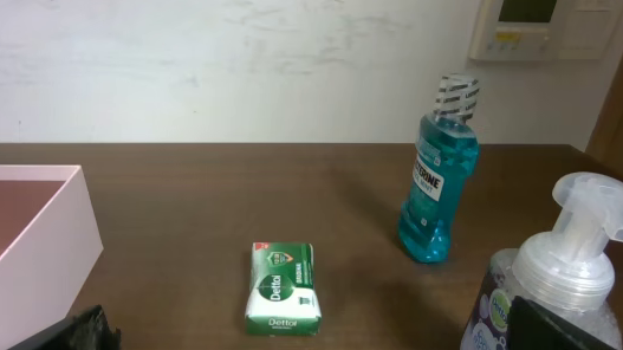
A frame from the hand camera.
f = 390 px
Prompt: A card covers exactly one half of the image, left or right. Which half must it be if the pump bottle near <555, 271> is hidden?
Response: right

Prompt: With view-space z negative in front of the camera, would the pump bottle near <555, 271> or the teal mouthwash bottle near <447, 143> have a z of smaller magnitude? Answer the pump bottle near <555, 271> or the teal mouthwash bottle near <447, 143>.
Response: the pump bottle

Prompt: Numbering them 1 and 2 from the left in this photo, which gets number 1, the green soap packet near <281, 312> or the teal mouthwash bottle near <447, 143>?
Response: the green soap packet

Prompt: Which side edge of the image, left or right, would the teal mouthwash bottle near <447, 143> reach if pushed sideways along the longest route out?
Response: left

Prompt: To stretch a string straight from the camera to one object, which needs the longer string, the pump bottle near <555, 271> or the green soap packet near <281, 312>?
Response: the green soap packet

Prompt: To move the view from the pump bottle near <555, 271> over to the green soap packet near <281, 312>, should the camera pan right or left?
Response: left

